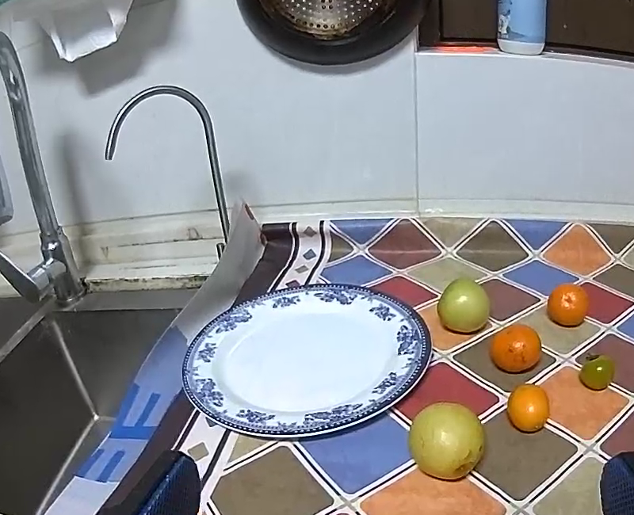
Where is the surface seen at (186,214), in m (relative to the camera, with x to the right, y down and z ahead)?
(-0.185, -0.063, 0.671)

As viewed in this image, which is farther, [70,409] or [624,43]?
[624,43]

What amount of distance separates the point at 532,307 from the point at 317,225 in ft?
0.917

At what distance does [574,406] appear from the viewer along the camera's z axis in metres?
0.324

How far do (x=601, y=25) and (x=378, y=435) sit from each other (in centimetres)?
58.5

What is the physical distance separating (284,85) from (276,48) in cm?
5.0

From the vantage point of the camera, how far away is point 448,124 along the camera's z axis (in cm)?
56.0

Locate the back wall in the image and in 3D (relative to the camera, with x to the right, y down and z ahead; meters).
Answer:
(326,115), at (0.008, -0.175, 0.582)

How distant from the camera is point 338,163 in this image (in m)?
0.606

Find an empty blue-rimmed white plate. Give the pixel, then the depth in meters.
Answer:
(215, 389), 0.389 meters

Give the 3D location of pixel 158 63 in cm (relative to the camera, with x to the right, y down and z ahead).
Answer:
(-21.4, -25.6, 58.6)

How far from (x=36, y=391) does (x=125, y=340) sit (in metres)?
0.125

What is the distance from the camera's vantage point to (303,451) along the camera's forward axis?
0.326m

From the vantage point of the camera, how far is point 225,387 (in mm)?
395

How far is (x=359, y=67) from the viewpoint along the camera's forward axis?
0.550 m

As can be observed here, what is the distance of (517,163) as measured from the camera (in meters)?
0.562

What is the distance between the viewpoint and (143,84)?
1.972 ft

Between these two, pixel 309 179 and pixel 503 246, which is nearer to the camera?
pixel 503 246

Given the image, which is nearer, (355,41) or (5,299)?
(355,41)
